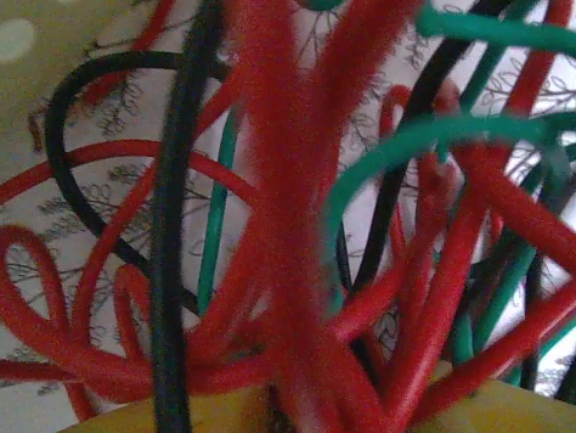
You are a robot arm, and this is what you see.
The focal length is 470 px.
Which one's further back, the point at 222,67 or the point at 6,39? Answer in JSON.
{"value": "point at 222,67"}
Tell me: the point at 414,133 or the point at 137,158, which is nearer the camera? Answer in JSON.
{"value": "point at 414,133"}
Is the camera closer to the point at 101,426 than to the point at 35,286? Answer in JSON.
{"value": true}
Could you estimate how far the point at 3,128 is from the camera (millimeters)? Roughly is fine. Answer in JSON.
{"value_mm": 102}
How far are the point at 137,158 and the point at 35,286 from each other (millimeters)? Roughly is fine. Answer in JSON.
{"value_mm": 34}
